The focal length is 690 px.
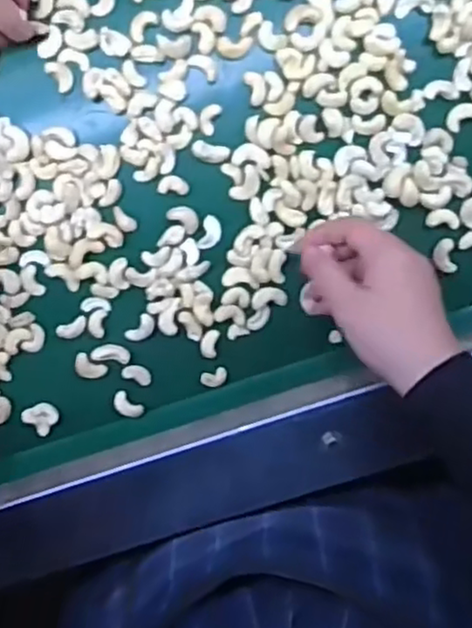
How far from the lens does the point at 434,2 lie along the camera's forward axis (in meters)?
0.473

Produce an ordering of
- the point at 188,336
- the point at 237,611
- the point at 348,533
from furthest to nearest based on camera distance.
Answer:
the point at 188,336
the point at 348,533
the point at 237,611

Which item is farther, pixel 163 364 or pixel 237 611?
pixel 163 364

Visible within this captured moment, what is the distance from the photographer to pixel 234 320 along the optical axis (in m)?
0.512

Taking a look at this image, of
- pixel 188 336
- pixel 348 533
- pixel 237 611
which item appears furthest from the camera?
pixel 188 336

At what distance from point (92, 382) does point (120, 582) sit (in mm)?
144

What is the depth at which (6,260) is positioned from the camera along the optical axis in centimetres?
49.6

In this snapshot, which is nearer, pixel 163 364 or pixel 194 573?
pixel 194 573

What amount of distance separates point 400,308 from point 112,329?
210 millimetres

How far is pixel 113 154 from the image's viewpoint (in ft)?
1.593

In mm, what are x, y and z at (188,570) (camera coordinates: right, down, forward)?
(-30, 160, 445)

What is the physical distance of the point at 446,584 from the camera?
1.476 feet

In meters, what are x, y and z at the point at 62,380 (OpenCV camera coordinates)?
(-0.131, 0.050, 0.518)

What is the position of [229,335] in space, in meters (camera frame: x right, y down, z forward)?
(-0.005, 0.016, 0.514)

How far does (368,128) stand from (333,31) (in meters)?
0.072

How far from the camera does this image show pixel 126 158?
0.487 m

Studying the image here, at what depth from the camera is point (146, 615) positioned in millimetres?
438

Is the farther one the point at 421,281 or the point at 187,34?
the point at 187,34

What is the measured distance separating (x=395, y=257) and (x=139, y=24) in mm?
240

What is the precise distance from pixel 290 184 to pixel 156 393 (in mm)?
183

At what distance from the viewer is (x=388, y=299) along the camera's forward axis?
426 millimetres

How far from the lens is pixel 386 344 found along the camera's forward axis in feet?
1.383

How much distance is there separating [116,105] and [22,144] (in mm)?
74
